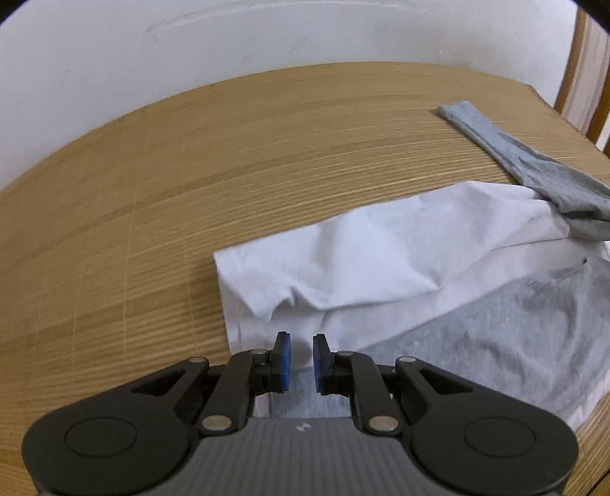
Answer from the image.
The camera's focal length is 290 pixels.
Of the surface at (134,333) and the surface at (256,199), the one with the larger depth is the surface at (256,199).
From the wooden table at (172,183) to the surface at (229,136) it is 0.10 m.
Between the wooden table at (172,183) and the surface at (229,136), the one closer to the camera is the wooden table at (172,183).
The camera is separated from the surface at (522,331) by 0.18 m.
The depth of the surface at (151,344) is 0.20 m.
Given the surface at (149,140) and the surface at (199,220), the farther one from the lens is the surface at (149,140).
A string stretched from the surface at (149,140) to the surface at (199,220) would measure 0.23 m.
